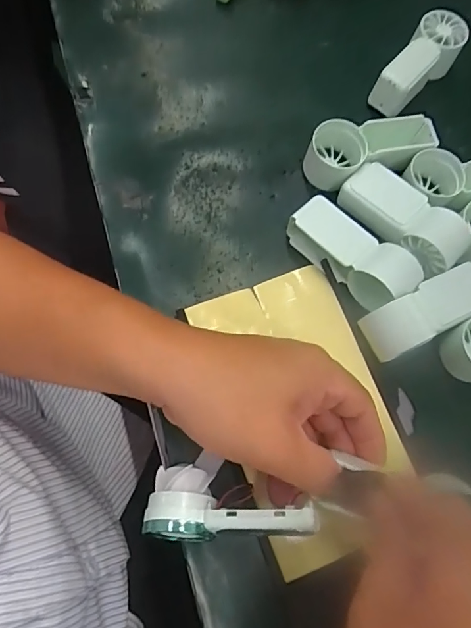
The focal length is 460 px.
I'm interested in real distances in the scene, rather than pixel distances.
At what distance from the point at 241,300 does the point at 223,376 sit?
0.104 m

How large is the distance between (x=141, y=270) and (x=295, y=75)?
22.2 cm

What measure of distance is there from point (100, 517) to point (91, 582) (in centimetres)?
4.9

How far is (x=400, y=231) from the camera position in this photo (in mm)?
312

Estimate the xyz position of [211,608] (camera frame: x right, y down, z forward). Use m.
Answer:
(-0.014, 0.166, 0.259)

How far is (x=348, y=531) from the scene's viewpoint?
268mm

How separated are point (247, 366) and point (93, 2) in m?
0.363

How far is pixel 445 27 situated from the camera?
1.203 ft

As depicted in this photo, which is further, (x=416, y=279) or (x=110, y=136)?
(x=110, y=136)

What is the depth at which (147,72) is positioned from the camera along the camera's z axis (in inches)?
14.53

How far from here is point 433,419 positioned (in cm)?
34.2

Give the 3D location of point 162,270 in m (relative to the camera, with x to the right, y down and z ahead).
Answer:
(-0.051, -0.030, 0.317)

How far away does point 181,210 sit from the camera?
332 mm

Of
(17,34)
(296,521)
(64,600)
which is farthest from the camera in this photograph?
(17,34)

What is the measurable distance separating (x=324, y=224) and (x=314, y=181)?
0.171ft

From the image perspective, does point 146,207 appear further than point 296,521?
Yes

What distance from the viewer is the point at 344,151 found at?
35.7cm

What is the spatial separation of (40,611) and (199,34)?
0.426 m

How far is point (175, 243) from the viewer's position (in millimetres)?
323

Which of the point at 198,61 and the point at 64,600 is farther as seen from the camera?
the point at 198,61

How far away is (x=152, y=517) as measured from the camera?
239 mm

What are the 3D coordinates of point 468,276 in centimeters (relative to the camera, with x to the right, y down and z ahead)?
(15.5, -2.5, 30.5)

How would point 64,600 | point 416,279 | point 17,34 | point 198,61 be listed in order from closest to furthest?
1. point 64,600
2. point 416,279
3. point 198,61
4. point 17,34
